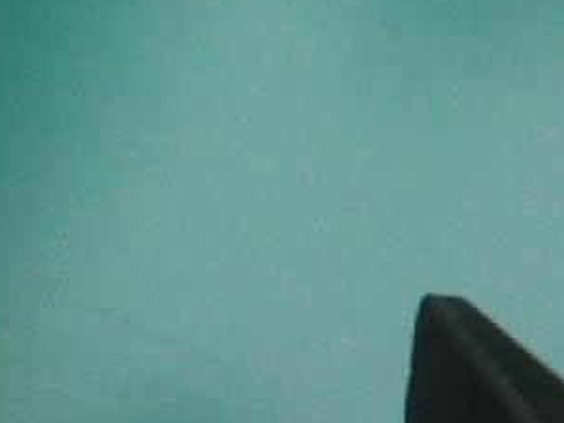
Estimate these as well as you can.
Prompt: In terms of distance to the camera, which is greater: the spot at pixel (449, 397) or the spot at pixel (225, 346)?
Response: spot at pixel (225, 346)

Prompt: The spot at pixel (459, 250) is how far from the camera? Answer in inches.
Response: 14.9

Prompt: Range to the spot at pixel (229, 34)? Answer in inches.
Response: 15.3

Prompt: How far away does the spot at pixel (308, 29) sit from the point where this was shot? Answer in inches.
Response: 15.6

